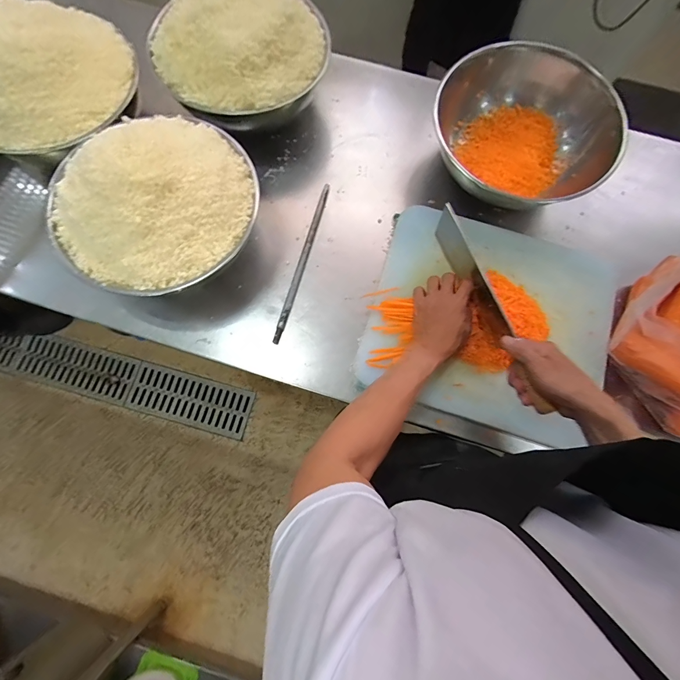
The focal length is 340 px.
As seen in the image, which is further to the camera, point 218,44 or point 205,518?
point 205,518

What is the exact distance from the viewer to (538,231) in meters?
0.650

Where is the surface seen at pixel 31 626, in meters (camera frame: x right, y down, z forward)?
(-1.014, 0.942, 1.132)

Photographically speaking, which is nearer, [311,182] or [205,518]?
[311,182]

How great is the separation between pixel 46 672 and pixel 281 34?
1510 millimetres

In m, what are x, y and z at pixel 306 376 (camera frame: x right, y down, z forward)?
(-0.058, 0.061, 0.582)

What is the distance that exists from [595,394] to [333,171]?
0.571m

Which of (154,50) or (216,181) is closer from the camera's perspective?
(216,181)

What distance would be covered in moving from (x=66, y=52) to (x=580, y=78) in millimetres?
848

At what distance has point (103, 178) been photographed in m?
0.439

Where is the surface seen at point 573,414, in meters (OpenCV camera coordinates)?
(0.291, 0.093, 0.430)

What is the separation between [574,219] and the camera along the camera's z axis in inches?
26.10

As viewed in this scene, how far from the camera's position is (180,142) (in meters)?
0.498

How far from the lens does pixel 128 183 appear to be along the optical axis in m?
0.447

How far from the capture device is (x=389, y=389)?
0.449 meters

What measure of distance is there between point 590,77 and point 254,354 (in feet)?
2.465

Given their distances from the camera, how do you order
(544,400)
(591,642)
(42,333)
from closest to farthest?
(591,642), (544,400), (42,333)

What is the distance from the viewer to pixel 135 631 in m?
1.087

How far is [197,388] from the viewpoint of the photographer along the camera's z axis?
1.458 m

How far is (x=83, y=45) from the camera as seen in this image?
21.77 inches

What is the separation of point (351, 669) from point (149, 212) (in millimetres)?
516

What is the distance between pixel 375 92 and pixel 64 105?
0.553 m

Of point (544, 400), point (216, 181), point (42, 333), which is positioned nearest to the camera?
point (544, 400)
